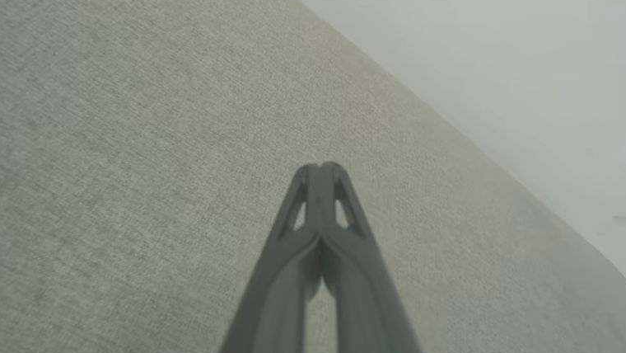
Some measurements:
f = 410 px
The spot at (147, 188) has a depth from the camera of 7.6 inches.
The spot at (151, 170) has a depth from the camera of 7.8 inches.
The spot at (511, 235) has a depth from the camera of 15.0 inches.
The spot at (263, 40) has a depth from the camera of 12.2 inches.
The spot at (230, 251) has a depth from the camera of 8.0 inches.
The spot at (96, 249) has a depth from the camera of 6.7 inches.
